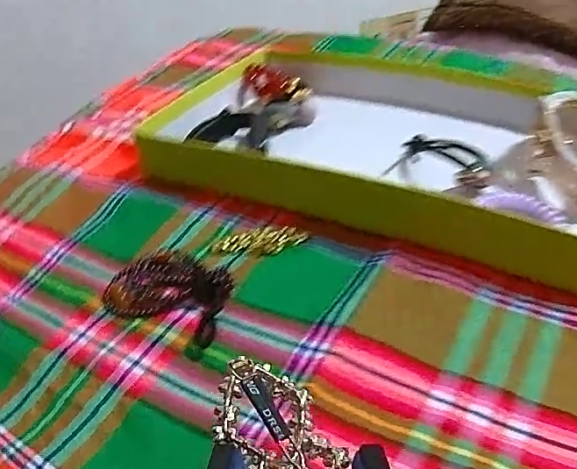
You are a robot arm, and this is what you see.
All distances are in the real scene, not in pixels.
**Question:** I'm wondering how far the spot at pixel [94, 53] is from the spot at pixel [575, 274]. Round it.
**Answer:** 0.93 m.

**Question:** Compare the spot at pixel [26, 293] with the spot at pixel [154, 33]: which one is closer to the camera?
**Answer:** The spot at pixel [26, 293].

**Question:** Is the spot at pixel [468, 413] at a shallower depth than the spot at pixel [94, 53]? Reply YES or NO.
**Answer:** YES.

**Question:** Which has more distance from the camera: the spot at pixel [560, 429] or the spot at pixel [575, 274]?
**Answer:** The spot at pixel [575, 274].

